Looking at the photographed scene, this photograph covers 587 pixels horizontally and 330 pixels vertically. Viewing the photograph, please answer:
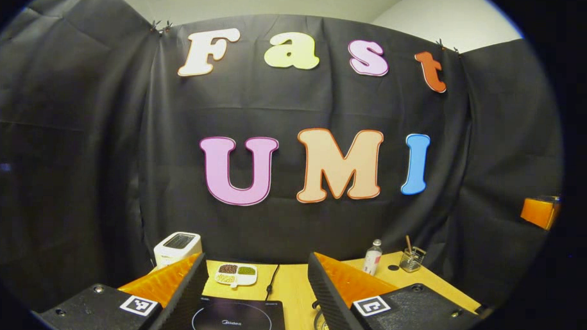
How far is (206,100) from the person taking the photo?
701mm

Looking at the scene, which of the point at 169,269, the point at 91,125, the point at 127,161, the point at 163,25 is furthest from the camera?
the point at 163,25

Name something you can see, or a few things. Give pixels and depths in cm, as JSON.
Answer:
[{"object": "white boxy appliance", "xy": [177, 247], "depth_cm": 52.3}, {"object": "pale wooden table", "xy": [294, 288], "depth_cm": 58.4}, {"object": "small white divided dish", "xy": [236, 275], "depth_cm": 63.1}]

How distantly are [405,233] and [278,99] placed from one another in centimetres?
84.8

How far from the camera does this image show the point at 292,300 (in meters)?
0.52

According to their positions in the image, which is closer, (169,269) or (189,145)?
(169,269)

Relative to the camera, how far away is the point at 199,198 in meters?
0.70

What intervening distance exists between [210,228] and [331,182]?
1.656ft

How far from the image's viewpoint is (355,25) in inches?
30.21

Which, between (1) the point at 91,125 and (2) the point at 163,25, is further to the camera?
(2) the point at 163,25

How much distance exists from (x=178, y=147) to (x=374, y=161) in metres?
0.78

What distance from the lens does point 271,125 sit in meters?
0.73

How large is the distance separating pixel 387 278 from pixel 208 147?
884 mm

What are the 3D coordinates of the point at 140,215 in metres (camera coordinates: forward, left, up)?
(0.661, 0.631, -0.248)

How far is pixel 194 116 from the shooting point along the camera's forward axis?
698 mm

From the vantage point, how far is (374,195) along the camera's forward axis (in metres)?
0.79

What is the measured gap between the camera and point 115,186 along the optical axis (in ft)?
1.77

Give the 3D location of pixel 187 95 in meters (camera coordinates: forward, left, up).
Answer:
(0.695, 0.411, 0.319)
